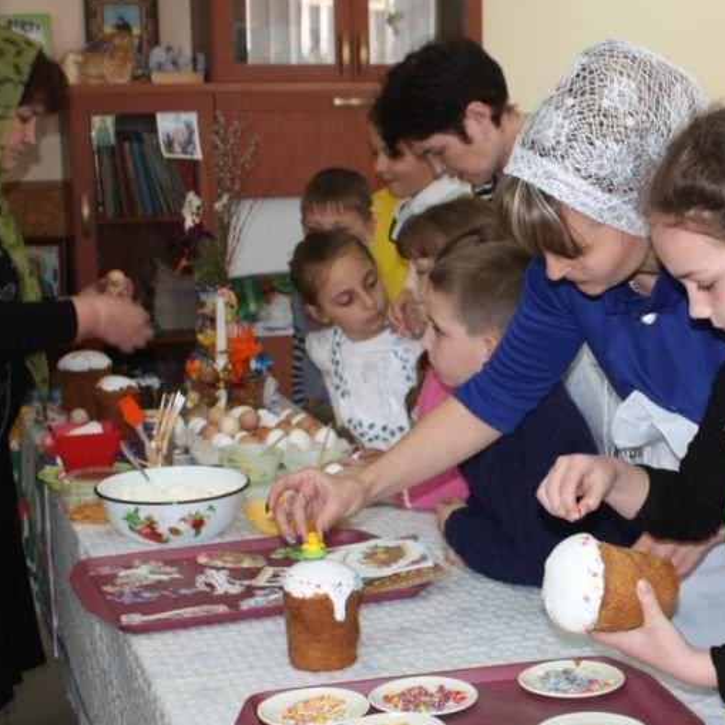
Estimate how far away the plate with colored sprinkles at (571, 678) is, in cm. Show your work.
Opposite edges: (517, 678), (625, 678)
True size ≈ 11.9 cm
Size in the image = 625 - 517 = 108 px
Focal length ≈ 1380 px
Depth = focal length * true size / size in the image = 1380 * 11.9 / 108 = 152.1 cm
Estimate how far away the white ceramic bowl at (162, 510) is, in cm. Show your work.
Opposite edges: (94, 489), (246, 489)
True size ≈ 23.8 cm
Size in the image = 246 - 94 = 152 px
Depth = focal length * true size / size in the image = 1380 * 23.8 / 152 = 216.1 cm
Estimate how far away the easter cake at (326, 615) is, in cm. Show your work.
Opposite edges: (321, 558), (321, 672)
True size ≈ 13.1 cm
Size in the image = 672 - 558 = 114 px
Depth = focal length * true size / size in the image = 1380 * 13.1 / 114 = 158.6 cm
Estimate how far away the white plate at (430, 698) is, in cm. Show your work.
Opposite edges: (367, 695), (479, 695)
True size ≈ 12.1 cm
Size in the image = 479 - 367 = 112 px
Depth = focal length * true size / size in the image = 1380 * 12.1 / 112 = 149.1 cm
